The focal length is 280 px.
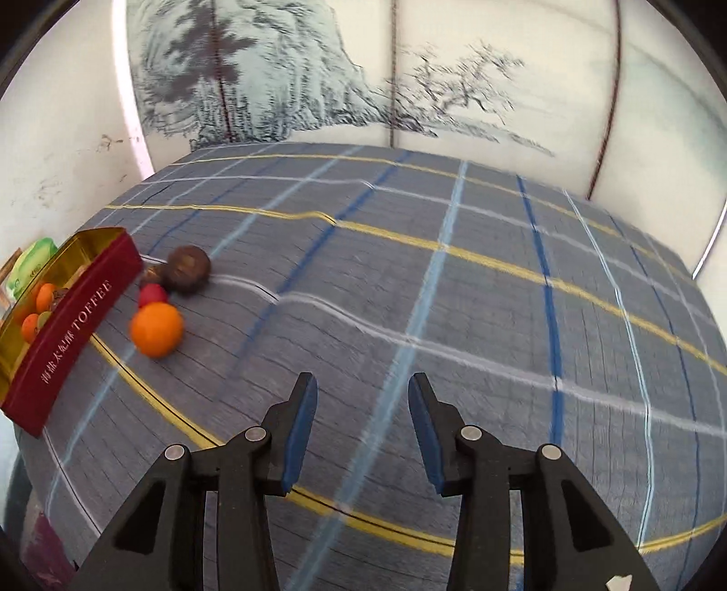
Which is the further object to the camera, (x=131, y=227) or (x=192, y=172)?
(x=192, y=172)

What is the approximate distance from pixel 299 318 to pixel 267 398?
60mm

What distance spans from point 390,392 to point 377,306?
65 millimetres

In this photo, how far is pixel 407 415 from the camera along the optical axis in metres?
0.141

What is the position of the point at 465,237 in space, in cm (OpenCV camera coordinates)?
(10.3, -7.1, 25.8)

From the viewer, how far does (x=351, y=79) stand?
490mm

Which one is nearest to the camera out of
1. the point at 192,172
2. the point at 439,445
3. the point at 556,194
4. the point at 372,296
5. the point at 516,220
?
the point at 439,445

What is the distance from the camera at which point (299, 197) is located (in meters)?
0.318

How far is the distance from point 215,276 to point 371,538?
0.224 m

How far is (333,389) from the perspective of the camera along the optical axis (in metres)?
0.152

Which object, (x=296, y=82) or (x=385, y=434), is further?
(x=296, y=82)

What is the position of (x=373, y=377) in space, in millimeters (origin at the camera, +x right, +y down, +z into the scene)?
(7, 39, 157)

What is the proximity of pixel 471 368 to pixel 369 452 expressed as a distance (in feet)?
0.260

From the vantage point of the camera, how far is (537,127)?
41.1cm

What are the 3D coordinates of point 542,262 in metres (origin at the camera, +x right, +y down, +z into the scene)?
(0.181, -0.047, 0.236)

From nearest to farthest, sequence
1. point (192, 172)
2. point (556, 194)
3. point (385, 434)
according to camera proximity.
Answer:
1. point (385, 434)
2. point (556, 194)
3. point (192, 172)

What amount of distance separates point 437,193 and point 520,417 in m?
0.286

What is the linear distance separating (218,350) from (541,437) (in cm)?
20.9

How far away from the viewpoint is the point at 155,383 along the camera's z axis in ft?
0.486

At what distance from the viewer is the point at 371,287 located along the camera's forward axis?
0.208 metres

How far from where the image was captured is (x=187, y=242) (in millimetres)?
262

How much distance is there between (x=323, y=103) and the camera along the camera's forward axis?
1.799 feet

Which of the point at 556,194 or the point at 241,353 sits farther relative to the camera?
the point at 556,194
